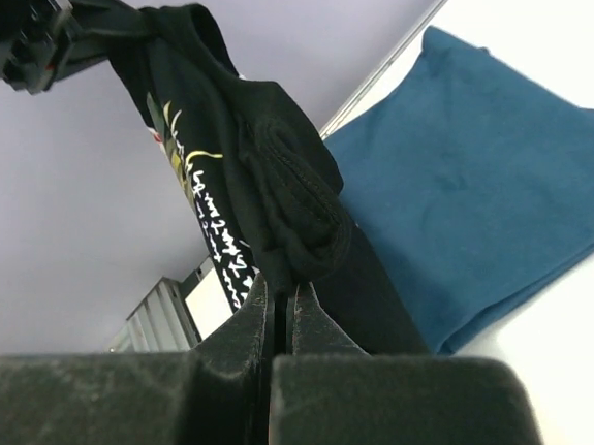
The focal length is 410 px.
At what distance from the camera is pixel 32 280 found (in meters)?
0.504

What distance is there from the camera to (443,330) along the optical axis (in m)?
0.322

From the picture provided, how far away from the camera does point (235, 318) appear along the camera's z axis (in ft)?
0.332

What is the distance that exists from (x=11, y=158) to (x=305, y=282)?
1.357ft

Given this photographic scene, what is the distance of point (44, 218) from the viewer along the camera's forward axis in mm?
466

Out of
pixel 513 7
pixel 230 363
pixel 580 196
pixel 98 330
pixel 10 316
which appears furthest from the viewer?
pixel 98 330

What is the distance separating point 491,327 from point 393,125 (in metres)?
0.224

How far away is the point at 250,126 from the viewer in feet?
0.609

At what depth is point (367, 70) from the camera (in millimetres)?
568

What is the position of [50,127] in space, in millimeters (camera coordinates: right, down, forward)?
(-251, -97, 414)

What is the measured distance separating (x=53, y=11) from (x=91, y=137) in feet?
0.831

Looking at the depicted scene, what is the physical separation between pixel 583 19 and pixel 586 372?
0.315 metres

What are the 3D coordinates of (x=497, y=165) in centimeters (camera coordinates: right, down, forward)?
(17.2, -4.9, 34.5)

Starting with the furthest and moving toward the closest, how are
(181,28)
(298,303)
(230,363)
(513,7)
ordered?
(513,7) → (181,28) → (298,303) → (230,363)

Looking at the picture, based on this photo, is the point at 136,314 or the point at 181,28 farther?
the point at 136,314

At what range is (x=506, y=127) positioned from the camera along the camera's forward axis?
348 millimetres

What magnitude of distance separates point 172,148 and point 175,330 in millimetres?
377

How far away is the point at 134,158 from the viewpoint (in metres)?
0.478

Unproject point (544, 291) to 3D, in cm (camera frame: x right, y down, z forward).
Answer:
(19.0, 5.3, 30.3)

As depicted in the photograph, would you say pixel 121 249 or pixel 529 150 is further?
pixel 121 249

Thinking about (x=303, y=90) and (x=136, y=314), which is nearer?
(x=303, y=90)

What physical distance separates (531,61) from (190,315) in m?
0.492

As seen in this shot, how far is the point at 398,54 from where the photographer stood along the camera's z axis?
0.523 metres
